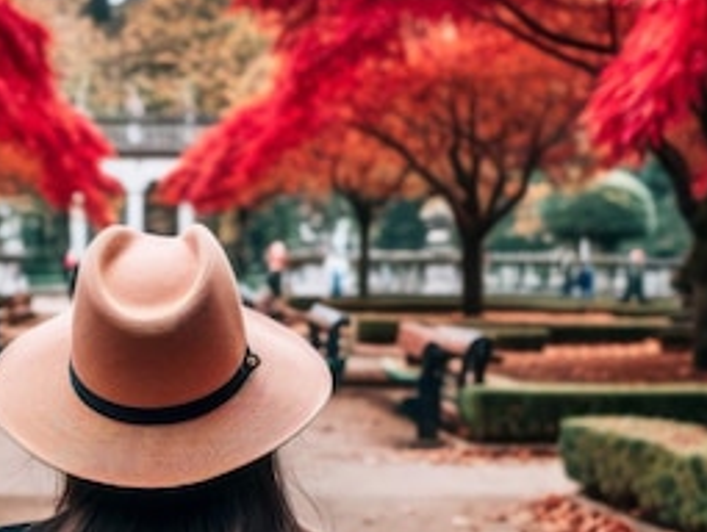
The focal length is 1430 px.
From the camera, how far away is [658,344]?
2160cm

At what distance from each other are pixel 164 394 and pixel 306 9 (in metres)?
14.0

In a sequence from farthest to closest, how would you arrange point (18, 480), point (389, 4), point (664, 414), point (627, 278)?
point (627, 278)
point (389, 4)
point (664, 414)
point (18, 480)

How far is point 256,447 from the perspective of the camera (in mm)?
1521

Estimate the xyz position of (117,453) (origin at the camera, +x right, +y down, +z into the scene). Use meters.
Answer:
(-0.25, 0.20, 1.50)

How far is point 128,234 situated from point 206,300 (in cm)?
20

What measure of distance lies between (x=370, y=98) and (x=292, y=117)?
238 inches

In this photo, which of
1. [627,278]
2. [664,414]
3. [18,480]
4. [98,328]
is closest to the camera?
[98,328]

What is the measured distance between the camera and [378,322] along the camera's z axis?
2413cm

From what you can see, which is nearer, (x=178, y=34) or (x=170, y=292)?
(x=170, y=292)

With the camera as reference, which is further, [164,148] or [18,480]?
[164,148]

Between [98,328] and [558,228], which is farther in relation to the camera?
[558,228]

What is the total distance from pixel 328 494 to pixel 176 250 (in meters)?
8.53

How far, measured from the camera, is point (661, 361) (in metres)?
17.9

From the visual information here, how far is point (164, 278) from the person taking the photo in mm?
1568

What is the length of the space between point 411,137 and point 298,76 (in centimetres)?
1077

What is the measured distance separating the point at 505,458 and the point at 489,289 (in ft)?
118

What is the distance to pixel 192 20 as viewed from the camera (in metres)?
57.6

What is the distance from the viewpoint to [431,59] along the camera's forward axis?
881 inches

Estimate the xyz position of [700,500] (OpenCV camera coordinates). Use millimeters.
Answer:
(1909, 1309, 8175)

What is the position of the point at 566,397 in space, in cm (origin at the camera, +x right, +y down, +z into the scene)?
(179, 113, 1244)

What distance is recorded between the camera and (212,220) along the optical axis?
186 ft

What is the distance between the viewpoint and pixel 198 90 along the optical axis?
189 ft
